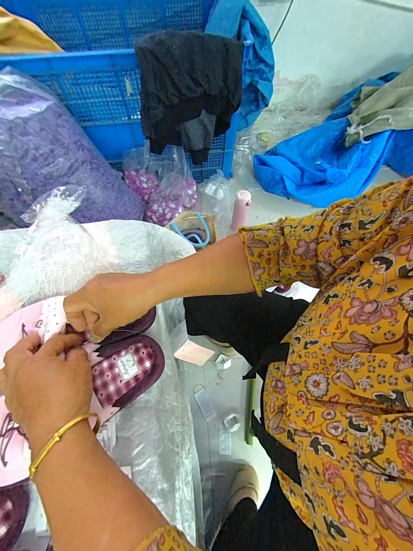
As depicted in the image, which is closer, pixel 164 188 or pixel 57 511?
pixel 57 511

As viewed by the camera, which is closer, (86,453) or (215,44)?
(86,453)

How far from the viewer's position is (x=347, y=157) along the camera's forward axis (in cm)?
106.7

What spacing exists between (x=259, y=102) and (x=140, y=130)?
65.8 cm

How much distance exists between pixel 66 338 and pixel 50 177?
2.135ft

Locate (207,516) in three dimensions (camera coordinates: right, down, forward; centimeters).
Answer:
(0.3, 68.5, 62.7)

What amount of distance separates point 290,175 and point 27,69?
1050 millimetres

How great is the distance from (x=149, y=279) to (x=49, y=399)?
154 mm

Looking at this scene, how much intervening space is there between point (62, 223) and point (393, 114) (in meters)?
1.44

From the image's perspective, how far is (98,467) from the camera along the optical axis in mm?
187

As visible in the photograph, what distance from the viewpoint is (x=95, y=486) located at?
174 millimetres

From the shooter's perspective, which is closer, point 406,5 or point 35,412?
point 35,412

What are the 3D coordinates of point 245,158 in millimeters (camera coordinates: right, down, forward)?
(216, -646, 1217)

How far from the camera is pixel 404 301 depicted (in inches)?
6.88

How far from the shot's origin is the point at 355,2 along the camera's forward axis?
1043 mm

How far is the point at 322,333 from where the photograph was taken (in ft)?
0.82

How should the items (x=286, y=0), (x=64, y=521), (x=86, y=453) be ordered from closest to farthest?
(x=64, y=521) → (x=86, y=453) → (x=286, y=0)

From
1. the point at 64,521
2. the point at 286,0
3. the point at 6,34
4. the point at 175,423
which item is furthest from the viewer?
the point at 286,0

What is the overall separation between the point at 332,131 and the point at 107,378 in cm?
148.9

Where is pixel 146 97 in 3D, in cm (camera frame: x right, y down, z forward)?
(-19.6, -57.8, 71.5)

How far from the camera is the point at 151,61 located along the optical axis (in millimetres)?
617

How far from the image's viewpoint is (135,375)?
301 mm

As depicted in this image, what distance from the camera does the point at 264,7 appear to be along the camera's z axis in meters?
1.05
